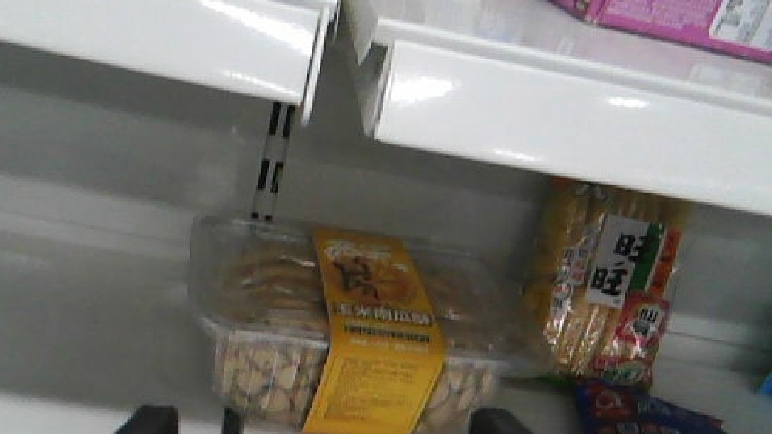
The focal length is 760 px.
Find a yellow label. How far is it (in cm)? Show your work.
Location: (385, 359)
Edge pixels: (331, 333), (442, 339)
Size in pixels = √((442 − 331)² + (339 − 333)²) = 111 px
True size ≈ 7.1 cm
Distance = focal length × true size / size in pixels = 760 × 7.1 / 111 = 48.6 cm
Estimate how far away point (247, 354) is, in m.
0.468
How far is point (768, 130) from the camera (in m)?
0.239
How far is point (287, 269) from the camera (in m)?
0.521
